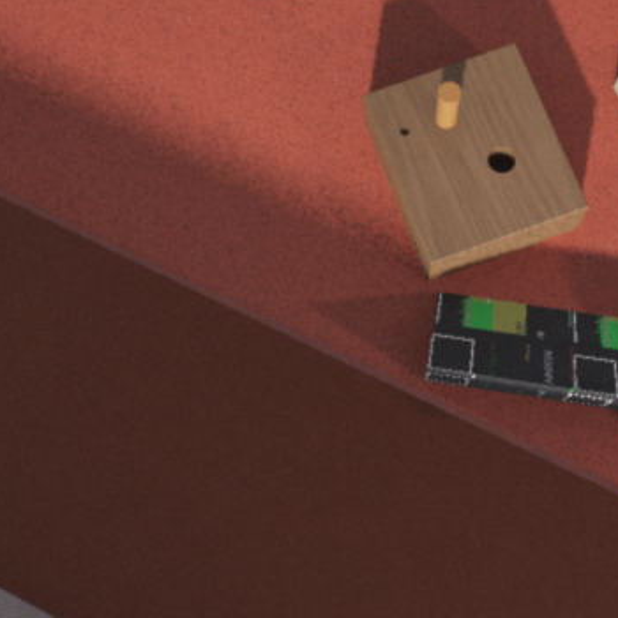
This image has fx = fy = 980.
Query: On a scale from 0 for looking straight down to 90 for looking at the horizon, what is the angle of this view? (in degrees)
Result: 15
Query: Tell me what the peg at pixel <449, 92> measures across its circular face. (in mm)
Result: 11
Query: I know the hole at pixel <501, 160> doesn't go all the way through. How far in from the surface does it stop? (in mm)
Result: 21
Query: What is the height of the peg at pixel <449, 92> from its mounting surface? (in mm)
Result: 29
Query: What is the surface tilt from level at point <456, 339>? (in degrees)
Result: 39
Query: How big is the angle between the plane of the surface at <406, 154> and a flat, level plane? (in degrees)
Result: 0
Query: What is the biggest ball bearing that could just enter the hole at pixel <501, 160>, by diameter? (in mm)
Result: 14
